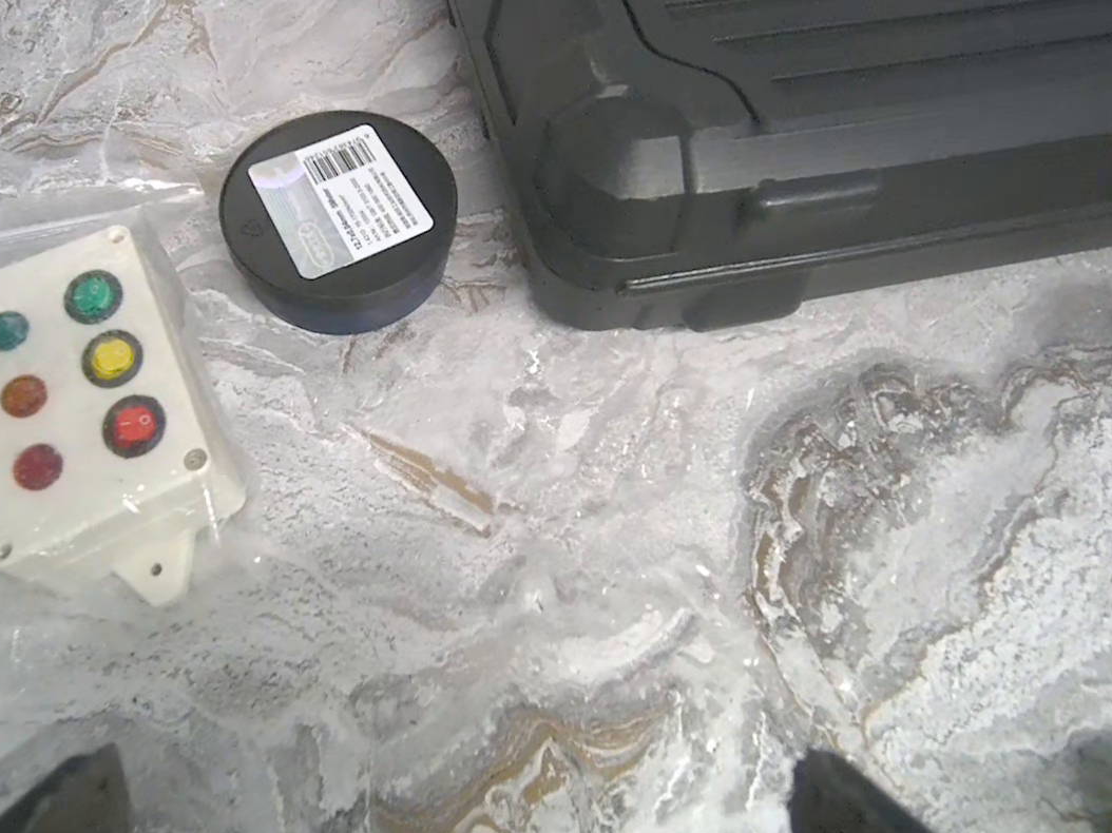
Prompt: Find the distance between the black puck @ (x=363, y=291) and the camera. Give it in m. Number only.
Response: 0.231

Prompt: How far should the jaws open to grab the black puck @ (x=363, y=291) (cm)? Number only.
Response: 8.0

